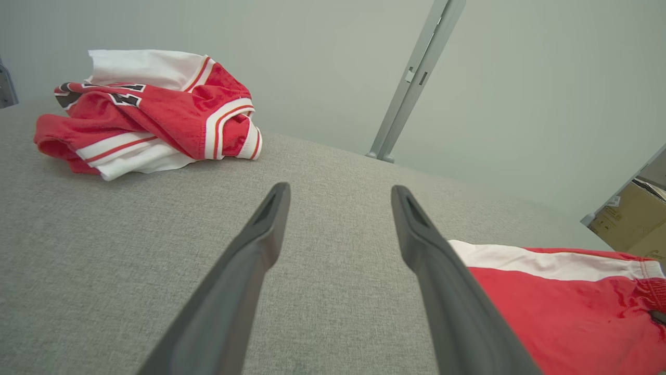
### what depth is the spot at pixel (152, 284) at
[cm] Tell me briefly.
Around 16.5 cm.

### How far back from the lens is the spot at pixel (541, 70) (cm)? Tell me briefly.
Estimated at 62.5 cm.

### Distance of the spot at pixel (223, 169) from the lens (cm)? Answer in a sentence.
It's about 27.6 cm away.

